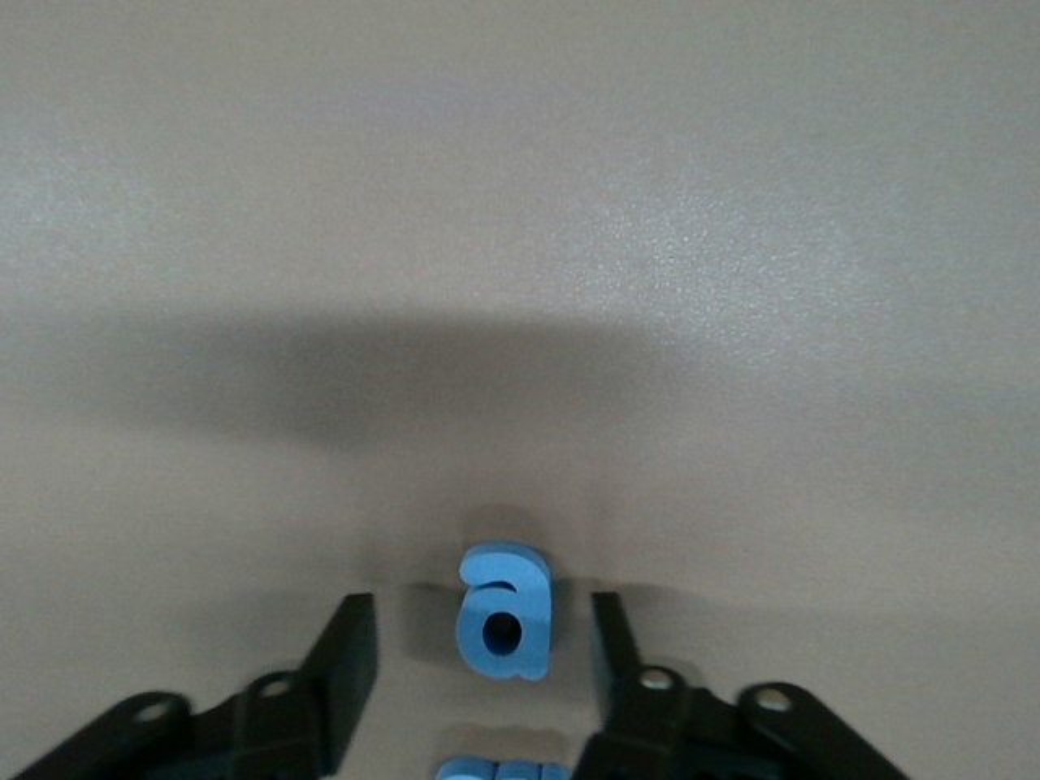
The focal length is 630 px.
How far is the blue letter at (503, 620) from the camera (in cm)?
15.6
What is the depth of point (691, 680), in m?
0.158
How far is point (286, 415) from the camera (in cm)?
15.6
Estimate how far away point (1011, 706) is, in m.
0.153
